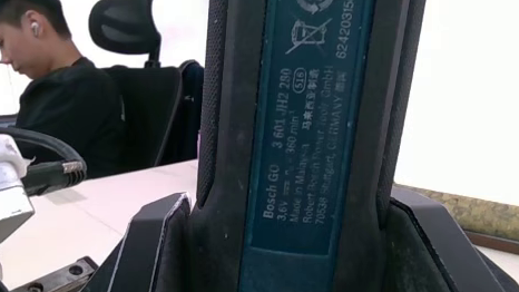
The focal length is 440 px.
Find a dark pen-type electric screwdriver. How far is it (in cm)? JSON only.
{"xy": [315, 20], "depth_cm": 6.3}
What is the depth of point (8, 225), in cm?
12.6
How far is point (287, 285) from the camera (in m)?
0.074
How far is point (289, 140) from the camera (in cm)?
6.7
